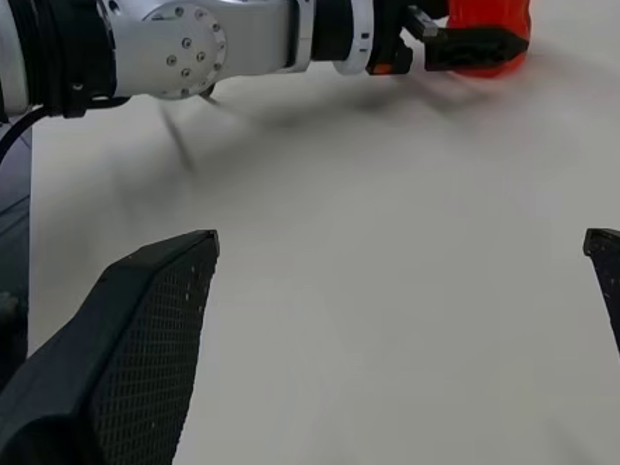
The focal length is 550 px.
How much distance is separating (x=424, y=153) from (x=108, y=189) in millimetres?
197

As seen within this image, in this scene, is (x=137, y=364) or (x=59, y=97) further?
(x=59, y=97)

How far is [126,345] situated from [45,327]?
0.23 m

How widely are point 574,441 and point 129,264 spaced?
176mm

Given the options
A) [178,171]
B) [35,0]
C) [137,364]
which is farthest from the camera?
[178,171]

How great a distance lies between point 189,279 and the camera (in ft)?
0.29

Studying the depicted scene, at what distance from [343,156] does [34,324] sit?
0.625 feet

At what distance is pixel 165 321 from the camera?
0.08 meters

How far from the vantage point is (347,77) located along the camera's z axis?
0.41 m

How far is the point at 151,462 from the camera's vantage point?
7.4 centimetres

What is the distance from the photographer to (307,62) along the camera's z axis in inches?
12.69

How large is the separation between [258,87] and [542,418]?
30.2 cm

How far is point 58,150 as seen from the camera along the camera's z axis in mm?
383

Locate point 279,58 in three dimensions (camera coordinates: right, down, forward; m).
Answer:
(-0.018, -0.102, 0.317)

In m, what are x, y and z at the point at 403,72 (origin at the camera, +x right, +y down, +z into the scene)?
(0.061, -0.105, 0.349)

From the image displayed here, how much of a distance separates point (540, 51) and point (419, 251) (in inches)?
8.99

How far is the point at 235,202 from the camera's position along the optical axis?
1.057ft

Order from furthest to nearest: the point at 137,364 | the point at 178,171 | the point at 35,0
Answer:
the point at 178,171, the point at 35,0, the point at 137,364

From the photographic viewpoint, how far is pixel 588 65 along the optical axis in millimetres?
376

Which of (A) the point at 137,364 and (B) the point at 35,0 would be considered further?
(B) the point at 35,0

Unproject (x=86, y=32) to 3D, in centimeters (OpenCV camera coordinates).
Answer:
(-10.8, -9.6, 26.2)

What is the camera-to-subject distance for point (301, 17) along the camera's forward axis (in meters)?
0.30
